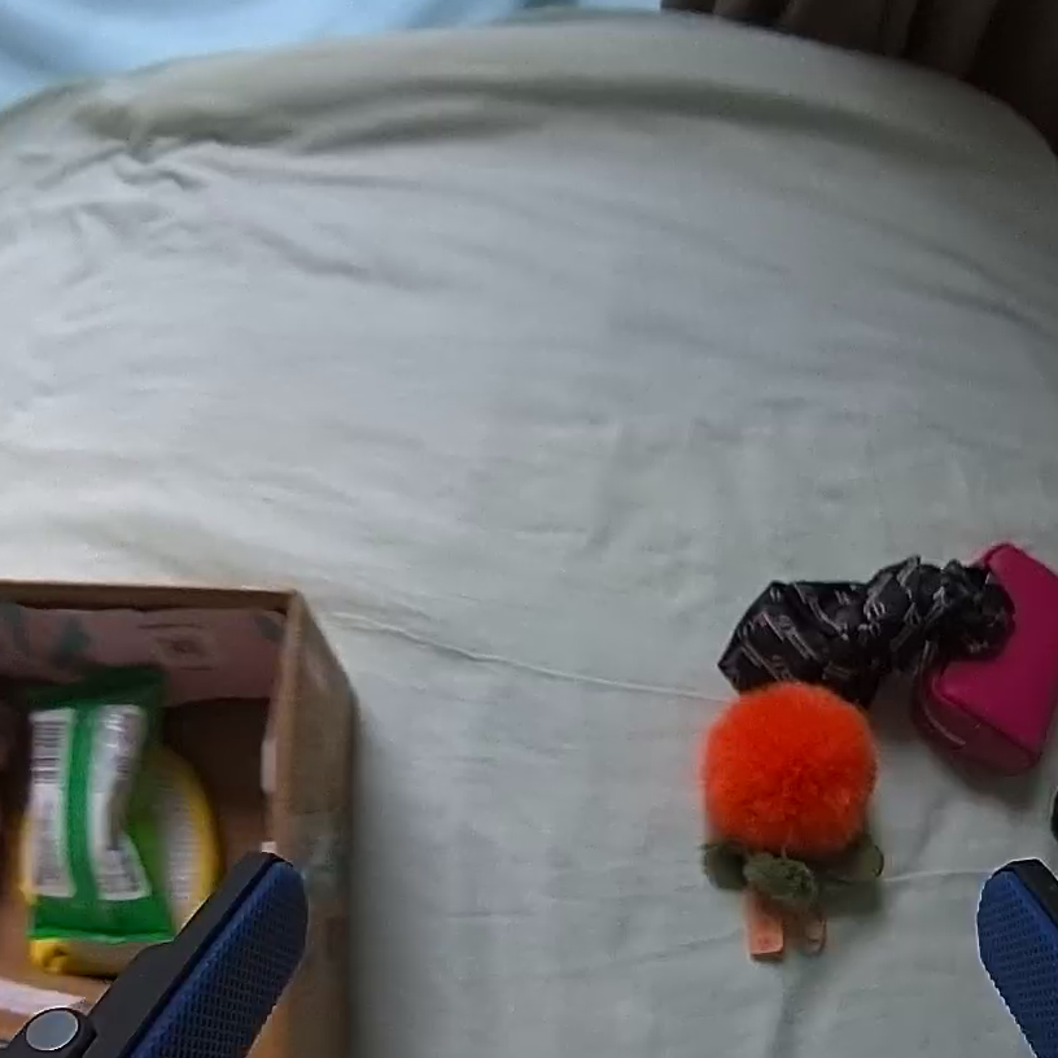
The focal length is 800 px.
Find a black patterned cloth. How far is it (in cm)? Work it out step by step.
Position in the image: (843, 634)
Opposite edges: (856, 583), (876, 694)
Apparent size = sqrt((876 - 856)^2 + (694 - 583)^2) = 113 px
Physical size: about 5.0 cm
Distance from the camera = focal length * physical size / apparent size = 800 * 5.0 / 113 = 35.4 cm
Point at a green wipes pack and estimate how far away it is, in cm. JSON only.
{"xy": [95, 857], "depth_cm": 24.5}
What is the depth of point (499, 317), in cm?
42.6
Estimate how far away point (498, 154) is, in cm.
47.6
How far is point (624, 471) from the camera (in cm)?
39.9
